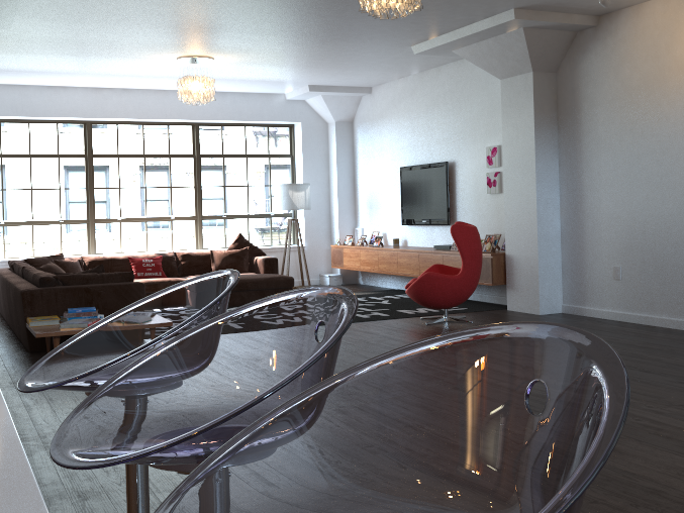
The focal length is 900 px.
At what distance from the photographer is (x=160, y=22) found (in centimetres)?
856

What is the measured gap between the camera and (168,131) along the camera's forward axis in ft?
44.5

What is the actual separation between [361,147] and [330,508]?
12889mm

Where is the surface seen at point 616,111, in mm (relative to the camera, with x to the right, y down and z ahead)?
(2647, -1396, 8438)

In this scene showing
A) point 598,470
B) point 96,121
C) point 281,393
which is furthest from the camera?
point 96,121

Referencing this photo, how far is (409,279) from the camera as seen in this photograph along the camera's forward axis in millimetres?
12538

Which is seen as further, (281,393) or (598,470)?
(281,393)

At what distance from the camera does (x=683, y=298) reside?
25.6 feet

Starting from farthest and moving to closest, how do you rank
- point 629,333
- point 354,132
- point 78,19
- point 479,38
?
point 354,132
point 479,38
point 78,19
point 629,333

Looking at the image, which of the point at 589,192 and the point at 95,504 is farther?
the point at 589,192

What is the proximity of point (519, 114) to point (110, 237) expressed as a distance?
665cm

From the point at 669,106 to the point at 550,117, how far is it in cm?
163

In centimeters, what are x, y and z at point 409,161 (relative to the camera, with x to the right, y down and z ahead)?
(94, -133, 1236)

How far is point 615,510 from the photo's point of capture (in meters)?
3.33

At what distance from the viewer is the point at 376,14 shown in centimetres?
595

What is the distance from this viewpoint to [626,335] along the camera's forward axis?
7.61 metres

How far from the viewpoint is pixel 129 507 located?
2.05 metres

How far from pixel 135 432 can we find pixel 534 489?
80 cm

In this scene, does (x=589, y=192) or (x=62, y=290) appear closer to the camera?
(x=62, y=290)

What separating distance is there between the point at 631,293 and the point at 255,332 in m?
7.33

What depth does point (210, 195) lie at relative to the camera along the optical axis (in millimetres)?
13825

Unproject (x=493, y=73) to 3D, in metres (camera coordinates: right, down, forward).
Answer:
(1.66, -2.01, 9.68)

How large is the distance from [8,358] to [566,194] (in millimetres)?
5538
